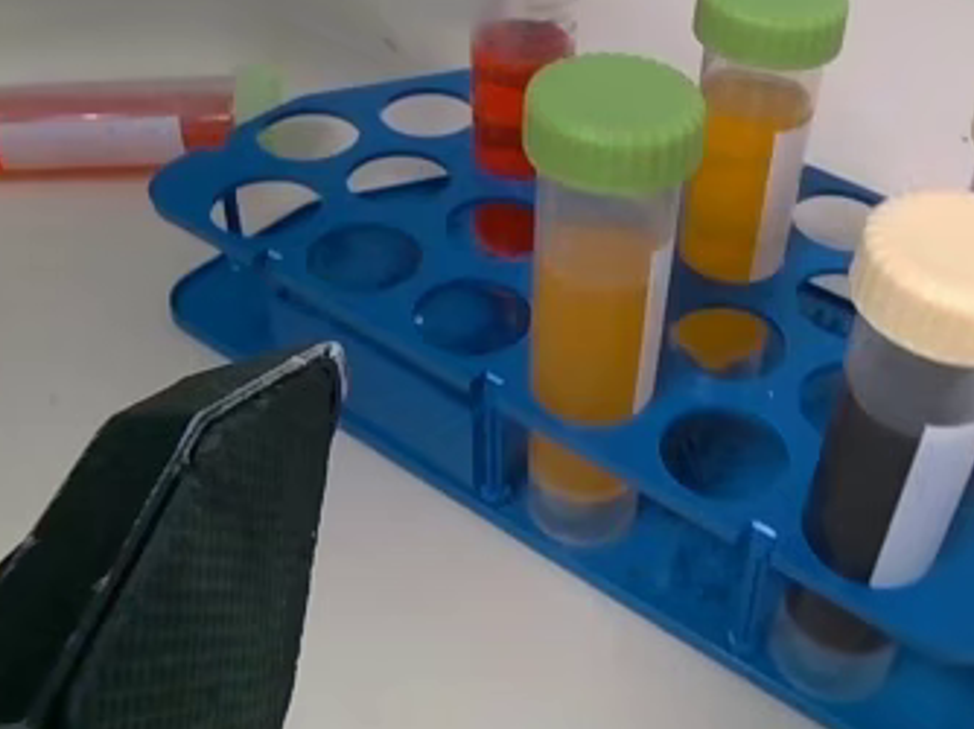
Q1. Which side of the image would the blue rack at [386, 275] move toward on its way to the pale green cap at [613, 121], the left or the right?
A1. right

Q2. Up or down in the image: which way must the blue rack at [386, 275] move to reach the pale green cap at [613, 121]?
A2. up

Q3. Is the pale green cap at [613, 121] too wide for fingers limited to a 50 mm opening? Return a boolean.
A3. false

